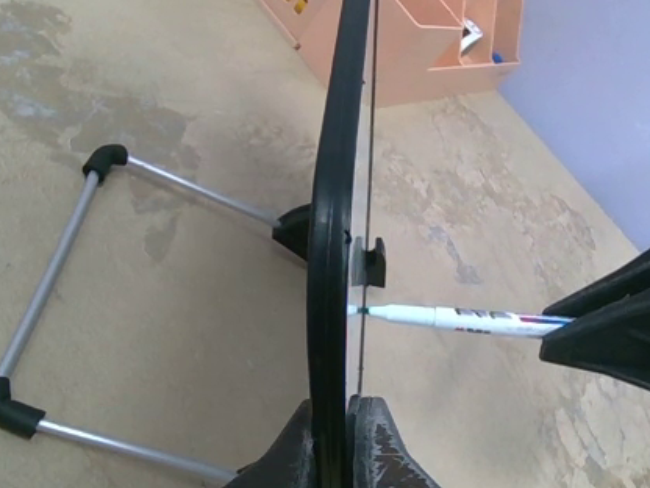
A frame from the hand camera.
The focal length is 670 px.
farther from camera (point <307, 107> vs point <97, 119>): Point <307, 107>.
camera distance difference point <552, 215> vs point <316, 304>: 565 millimetres.
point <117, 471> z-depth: 254 millimetres.
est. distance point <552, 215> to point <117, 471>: 526 millimetres.
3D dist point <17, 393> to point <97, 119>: 165 millimetres.
